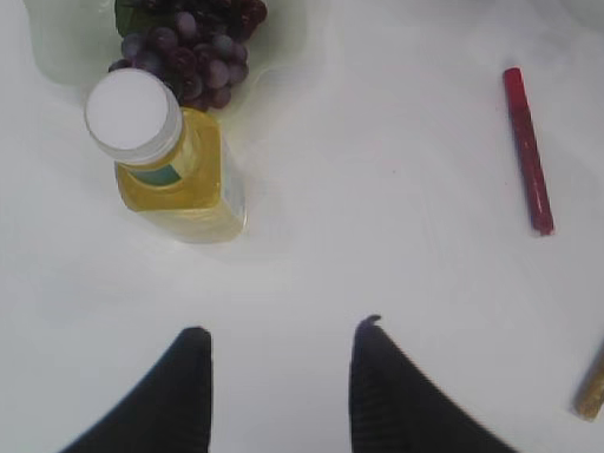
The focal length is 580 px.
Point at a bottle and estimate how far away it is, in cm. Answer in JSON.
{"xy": [165, 158], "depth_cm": 27.4}
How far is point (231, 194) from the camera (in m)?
0.365
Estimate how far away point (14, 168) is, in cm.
47.0
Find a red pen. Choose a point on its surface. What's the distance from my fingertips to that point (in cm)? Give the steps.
Where the fingertips would meet: pixel (280, 369), depth ≈ 12.0 cm
Red pen: pixel (527, 150), depth ≈ 43.2 cm
Ahead = object depth − fingertip depth = 43.2 − 12.0 = 31.2 cm
Right of the fingertips ≈ 18.9 cm
Down from the fingertips ≈ -8.1 cm
Total distance = √(ahead² + right² + down²) = √(31.2² + 18.9² + (-8.1)²) = 37.4 cm
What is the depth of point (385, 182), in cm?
44.5
